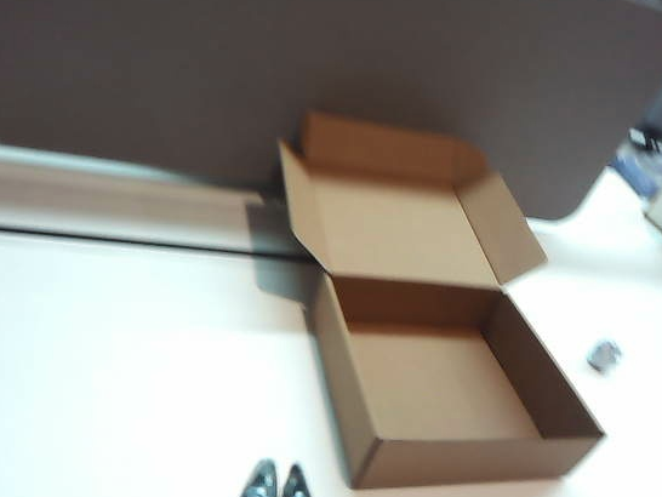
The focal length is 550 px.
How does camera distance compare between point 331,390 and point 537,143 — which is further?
point 537,143

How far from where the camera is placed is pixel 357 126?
67.2cm

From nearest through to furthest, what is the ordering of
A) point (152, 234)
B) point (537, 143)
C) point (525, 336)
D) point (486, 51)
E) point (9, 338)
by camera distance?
1. point (9, 338)
2. point (525, 336)
3. point (152, 234)
4. point (486, 51)
5. point (537, 143)

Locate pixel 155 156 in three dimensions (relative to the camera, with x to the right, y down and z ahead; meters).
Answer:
(-0.213, -0.111, 0.675)

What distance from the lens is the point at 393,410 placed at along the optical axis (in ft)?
1.59

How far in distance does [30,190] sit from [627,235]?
35.67 inches

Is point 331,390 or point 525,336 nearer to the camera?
point 331,390

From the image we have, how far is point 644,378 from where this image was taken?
2.046 ft

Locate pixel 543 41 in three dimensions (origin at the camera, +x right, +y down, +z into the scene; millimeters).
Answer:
(253, -246, 664)

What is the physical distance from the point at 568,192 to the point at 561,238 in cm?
8.6

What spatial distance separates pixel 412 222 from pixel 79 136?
396mm

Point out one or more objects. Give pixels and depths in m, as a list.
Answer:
- small ball [605, 354]: 0.610 m

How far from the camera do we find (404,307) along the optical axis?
0.57 metres

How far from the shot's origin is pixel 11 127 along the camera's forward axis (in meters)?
0.62

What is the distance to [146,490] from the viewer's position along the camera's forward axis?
0.37m

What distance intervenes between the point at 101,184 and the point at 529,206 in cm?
59.3

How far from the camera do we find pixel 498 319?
588mm

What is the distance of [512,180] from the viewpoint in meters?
0.79
